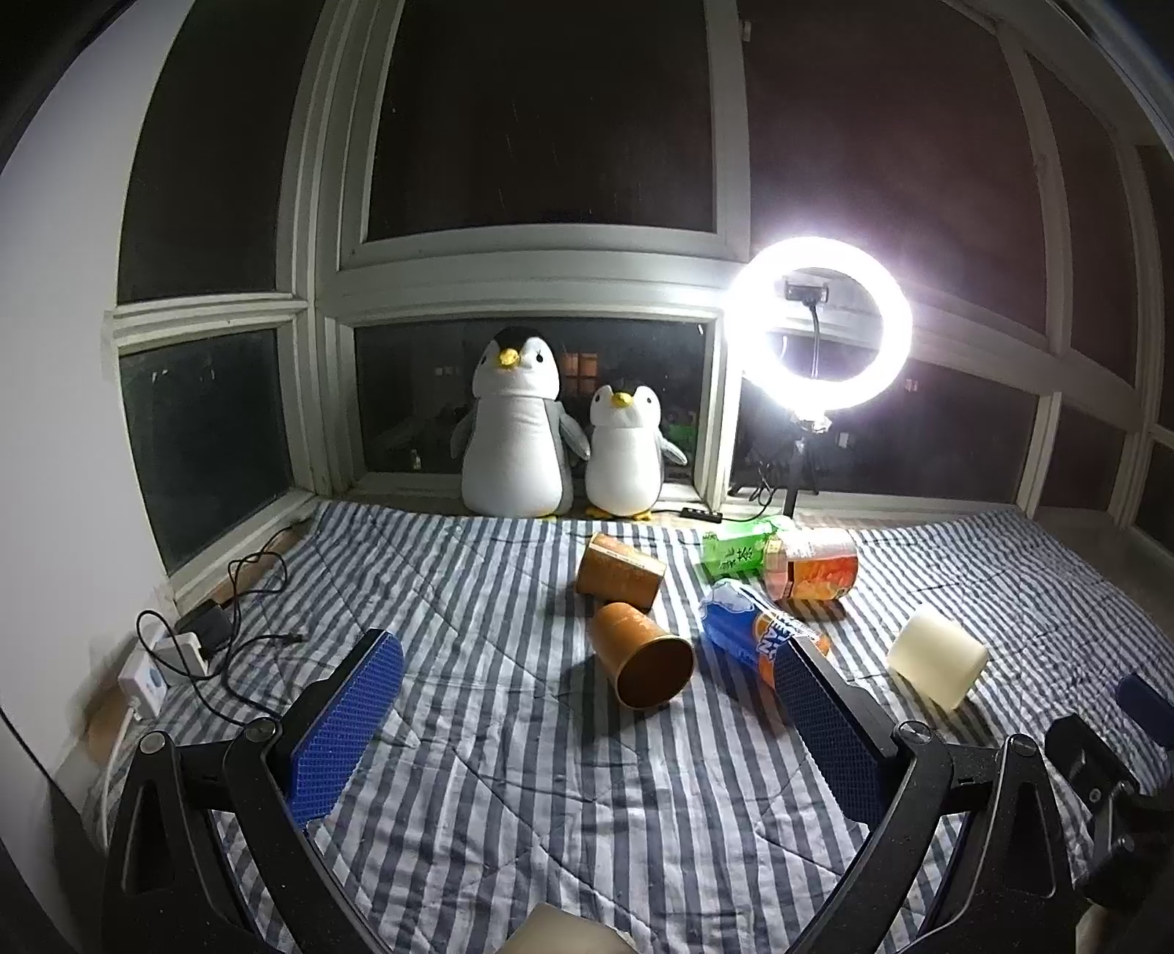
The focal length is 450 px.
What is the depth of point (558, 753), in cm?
31.1
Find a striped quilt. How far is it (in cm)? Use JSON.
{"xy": [507, 787], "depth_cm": 27.7}
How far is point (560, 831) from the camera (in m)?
0.245
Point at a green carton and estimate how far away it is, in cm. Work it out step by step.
Position in the image: (731, 548)
Opposite edges: (744, 521), (753, 571)
Size in pixels = sqrt((753 - 744)^2 + (571 - 521)^2) = 51 px
Real size ≈ 6.5 cm
Depth = focal length * real size / size in pixels = 450 * 6.5 / 51 = 57.4 cm
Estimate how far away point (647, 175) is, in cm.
58.8
